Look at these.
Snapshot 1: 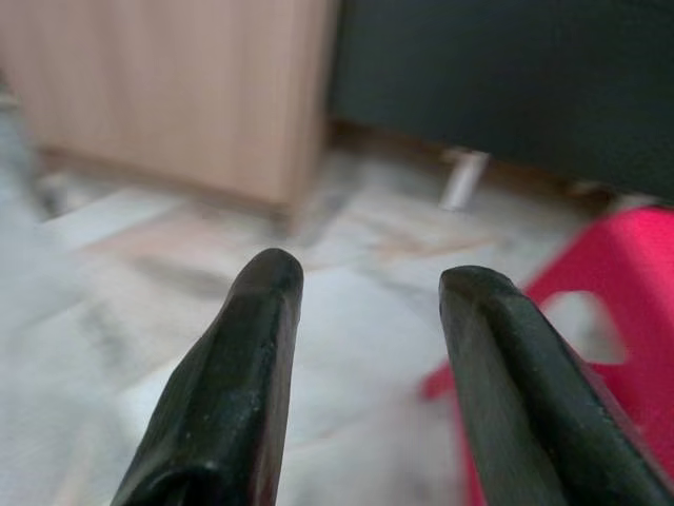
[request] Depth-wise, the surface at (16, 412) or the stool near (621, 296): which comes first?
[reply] The stool near (621, 296)
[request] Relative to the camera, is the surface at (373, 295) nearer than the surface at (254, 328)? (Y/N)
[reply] N
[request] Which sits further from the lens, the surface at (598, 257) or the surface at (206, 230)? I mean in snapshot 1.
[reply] The surface at (206, 230)
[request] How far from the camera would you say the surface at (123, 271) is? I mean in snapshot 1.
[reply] 79.6 centimeters
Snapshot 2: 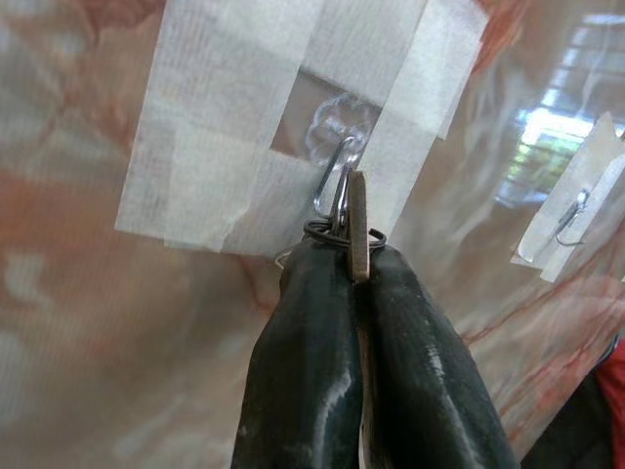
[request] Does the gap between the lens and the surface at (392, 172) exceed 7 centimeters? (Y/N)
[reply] Y
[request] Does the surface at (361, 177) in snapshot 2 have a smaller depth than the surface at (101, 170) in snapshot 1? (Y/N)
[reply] Y
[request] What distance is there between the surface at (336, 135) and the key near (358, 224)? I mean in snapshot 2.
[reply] 3.8 centimeters
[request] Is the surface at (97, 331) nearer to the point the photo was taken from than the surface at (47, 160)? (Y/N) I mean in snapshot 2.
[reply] N
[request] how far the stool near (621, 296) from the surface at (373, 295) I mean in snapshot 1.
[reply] 53.0 centimeters
